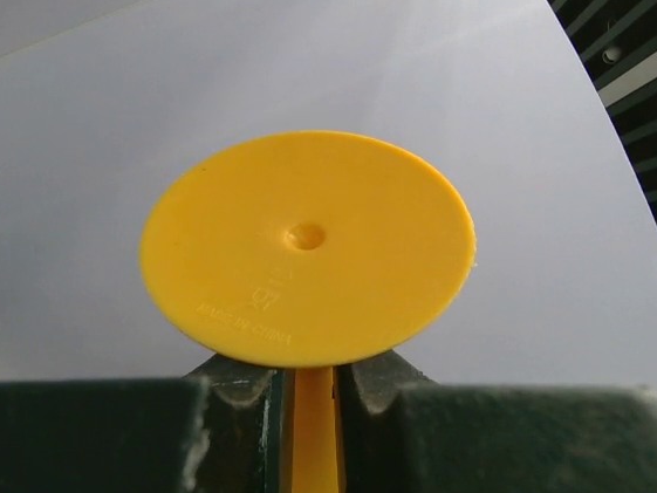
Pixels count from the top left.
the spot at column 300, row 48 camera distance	64.4cm
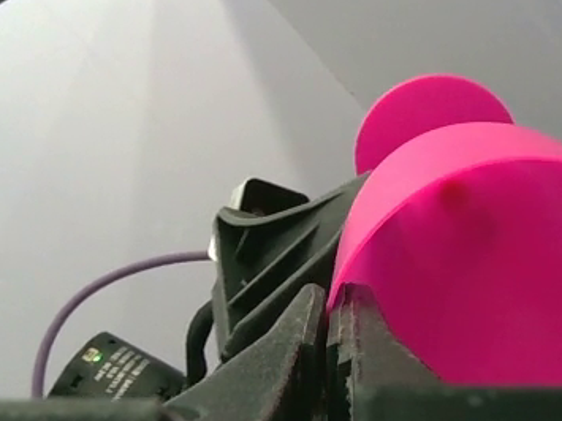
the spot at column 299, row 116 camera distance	105.1cm
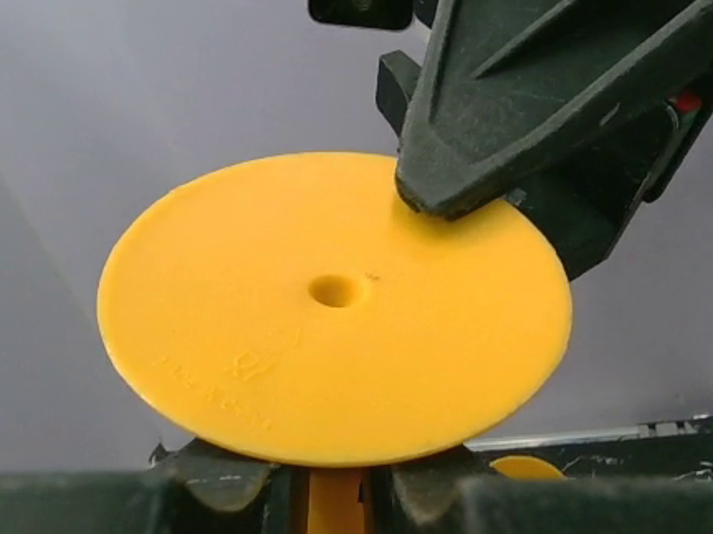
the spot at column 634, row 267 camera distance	64.7cm
